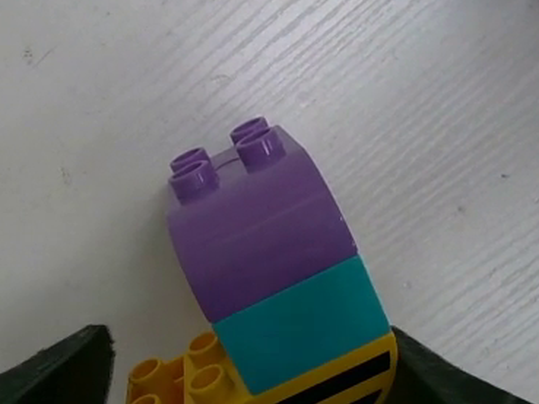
Am I, at my fingertips, closer than 23 mm to the teal block at [325, 317]? Write 1 for yes and 0 for no.
Answer:
0
